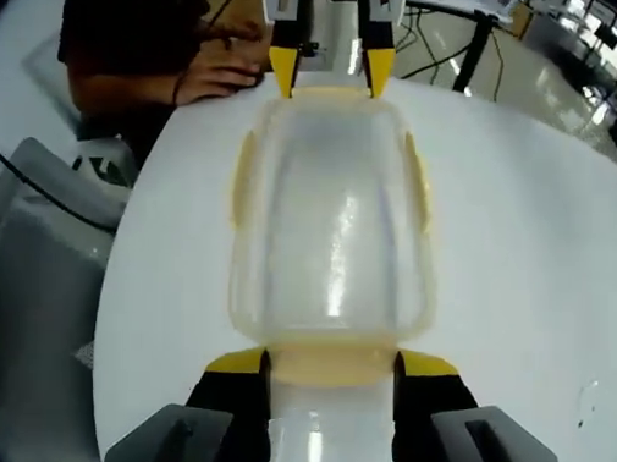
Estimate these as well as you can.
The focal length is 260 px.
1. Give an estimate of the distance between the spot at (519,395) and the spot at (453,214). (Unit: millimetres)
approx. 203 mm
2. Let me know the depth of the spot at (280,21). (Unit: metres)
approx. 0.142 m
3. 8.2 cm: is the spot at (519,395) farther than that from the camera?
yes
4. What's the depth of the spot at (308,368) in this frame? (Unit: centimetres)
approx. 11.1 cm
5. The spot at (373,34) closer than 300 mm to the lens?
yes
